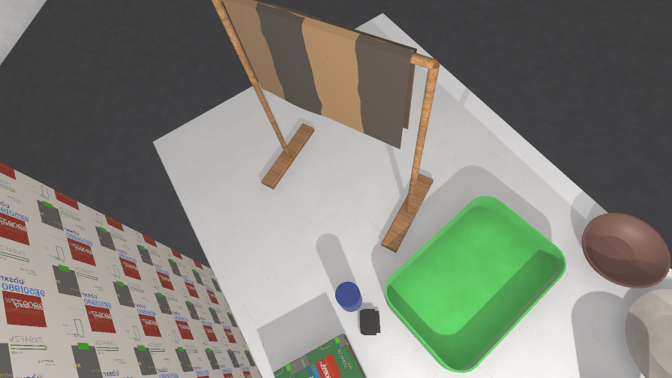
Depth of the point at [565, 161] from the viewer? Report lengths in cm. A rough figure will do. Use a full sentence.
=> In this image, the depth of the point at [565, 161] is roughly 165 cm.
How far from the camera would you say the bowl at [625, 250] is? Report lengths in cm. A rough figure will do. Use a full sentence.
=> The bowl at [625, 250] appears at a camera distance of 58 cm.
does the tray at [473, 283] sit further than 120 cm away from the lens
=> no
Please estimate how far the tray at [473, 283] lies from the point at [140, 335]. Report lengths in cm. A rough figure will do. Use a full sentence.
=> The real-world distance between the tray at [473, 283] and the point at [140, 335] is approximately 69 cm.
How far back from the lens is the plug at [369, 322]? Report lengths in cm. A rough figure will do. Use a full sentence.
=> The distance between the camera and the plug at [369, 322] comes out to 58 cm.
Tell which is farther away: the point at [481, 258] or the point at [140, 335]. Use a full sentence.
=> Between the point at [481, 258] and the point at [140, 335], the object deeper in the scene is the point at [140, 335].
